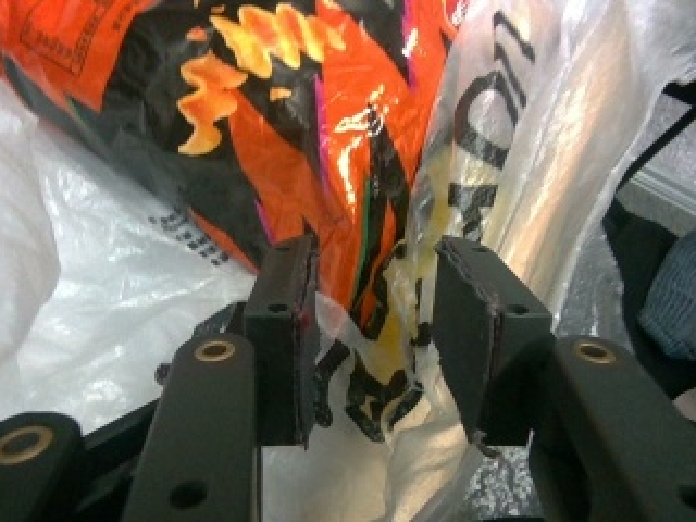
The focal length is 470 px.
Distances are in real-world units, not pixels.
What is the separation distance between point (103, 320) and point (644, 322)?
298mm

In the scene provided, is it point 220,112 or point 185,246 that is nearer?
point 220,112

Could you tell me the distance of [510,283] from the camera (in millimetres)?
83

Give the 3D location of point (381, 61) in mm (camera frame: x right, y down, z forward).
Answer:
(10, -57, 135)

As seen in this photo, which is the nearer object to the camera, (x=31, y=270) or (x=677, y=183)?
(x=31, y=270)

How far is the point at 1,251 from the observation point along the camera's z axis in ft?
0.502

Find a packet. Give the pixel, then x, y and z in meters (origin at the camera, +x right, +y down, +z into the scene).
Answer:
(307, 120), at (-0.011, -0.039, 0.130)

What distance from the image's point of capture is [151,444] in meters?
0.053

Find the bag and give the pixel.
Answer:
(525,140)

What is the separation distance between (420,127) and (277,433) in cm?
9.5

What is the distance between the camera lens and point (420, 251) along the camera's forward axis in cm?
13.2

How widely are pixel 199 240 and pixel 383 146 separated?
0.234ft

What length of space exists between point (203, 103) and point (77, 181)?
0.063 meters

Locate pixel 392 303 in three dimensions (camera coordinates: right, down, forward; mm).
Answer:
(12, 12, 129)

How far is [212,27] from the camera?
0.135 meters

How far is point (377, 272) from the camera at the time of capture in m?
0.126

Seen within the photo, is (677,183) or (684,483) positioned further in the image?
(677,183)

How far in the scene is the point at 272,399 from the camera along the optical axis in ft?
0.249

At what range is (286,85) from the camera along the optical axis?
13.1 cm
